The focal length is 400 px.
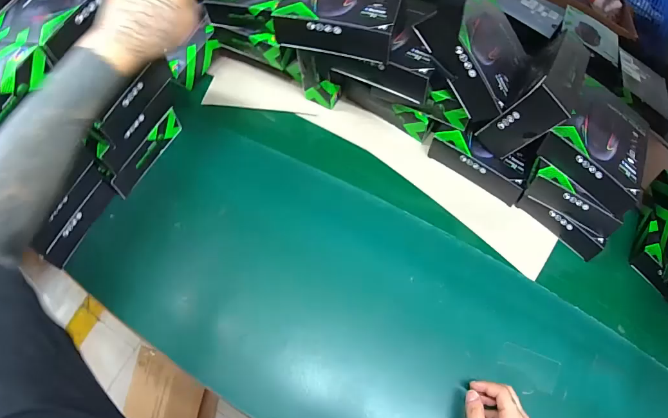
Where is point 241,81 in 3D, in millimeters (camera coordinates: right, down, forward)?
(-168, -244, 707)

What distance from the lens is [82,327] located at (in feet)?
3.617

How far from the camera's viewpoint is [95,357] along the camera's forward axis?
3.437 ft

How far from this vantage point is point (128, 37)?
1.016 ft

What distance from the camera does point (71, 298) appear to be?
1.219 metres

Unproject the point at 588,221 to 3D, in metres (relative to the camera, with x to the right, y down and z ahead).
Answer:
(0.384, 0.011, 0.499)

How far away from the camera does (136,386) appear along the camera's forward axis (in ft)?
2.898

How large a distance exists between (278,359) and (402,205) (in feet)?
0.913

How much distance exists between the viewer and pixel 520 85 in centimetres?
52.0

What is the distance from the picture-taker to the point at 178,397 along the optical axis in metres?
0.900

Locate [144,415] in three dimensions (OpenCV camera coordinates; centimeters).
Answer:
(-47.9, 54.2, 84.4)

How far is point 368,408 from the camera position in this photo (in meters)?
0.443

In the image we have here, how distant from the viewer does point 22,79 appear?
29.3 cm
